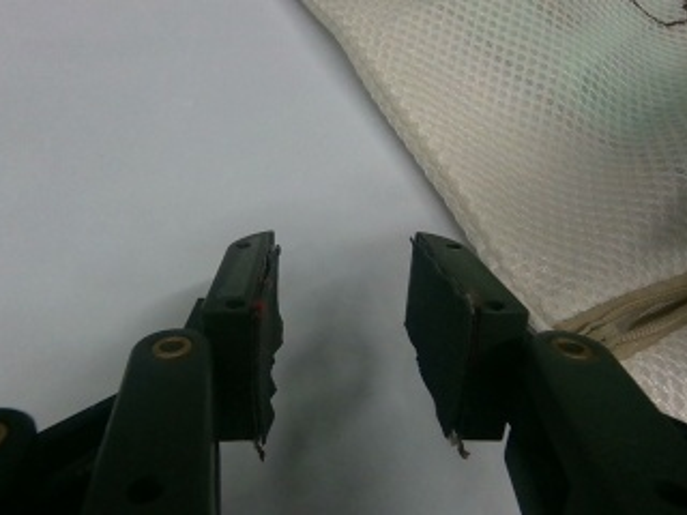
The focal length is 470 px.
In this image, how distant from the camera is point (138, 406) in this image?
58 mm

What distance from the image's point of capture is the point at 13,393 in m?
0.110

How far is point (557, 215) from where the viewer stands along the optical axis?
157mm

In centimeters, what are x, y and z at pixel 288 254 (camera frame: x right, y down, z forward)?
(-1.7, -0.1, 14.0)

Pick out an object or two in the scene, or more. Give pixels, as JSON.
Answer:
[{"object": "mesh", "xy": [600, 140]}]

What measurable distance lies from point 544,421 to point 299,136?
12.3cm

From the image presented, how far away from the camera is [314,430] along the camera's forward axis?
117 millimetres

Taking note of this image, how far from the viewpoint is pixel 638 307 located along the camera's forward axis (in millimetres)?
137

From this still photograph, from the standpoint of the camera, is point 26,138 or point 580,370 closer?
point 580,370

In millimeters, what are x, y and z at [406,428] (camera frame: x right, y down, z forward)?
(16, 43, 120)

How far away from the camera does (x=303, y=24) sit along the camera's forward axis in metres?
0.186

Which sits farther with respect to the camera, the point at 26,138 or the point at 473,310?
the point at 26,138

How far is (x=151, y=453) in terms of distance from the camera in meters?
0.051

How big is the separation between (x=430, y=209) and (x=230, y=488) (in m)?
0.100

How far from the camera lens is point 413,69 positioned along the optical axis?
0.172 metres

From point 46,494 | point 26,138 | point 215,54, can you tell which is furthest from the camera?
point 215,54

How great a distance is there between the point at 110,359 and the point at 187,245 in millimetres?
39
